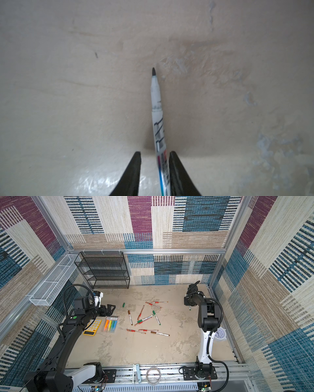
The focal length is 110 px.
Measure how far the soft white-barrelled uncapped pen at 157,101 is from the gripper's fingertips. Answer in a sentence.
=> That's about 47 mm.
